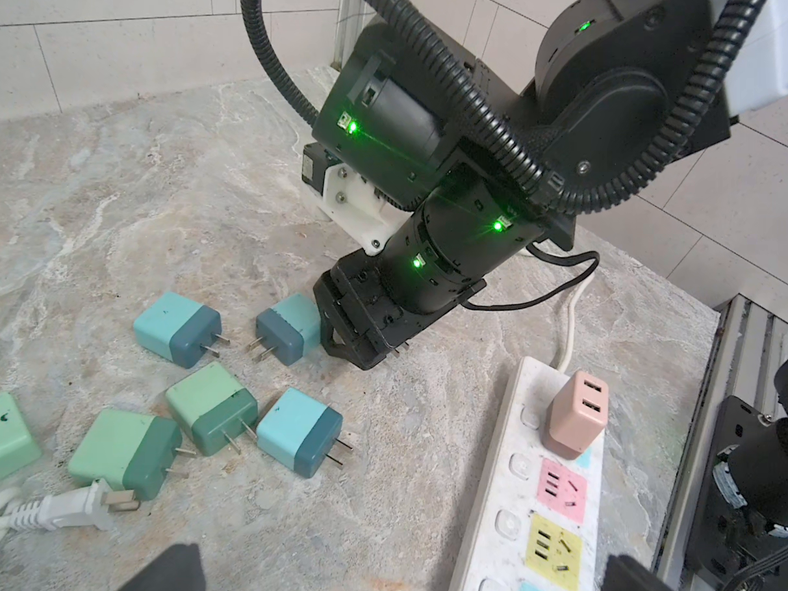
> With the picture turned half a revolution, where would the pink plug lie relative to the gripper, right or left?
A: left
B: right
A: left
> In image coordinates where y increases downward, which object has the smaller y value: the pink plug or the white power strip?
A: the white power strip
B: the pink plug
B: the pink plug
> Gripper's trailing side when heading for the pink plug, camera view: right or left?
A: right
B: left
B: left
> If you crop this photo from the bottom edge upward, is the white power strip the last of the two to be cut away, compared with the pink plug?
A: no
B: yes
A: no
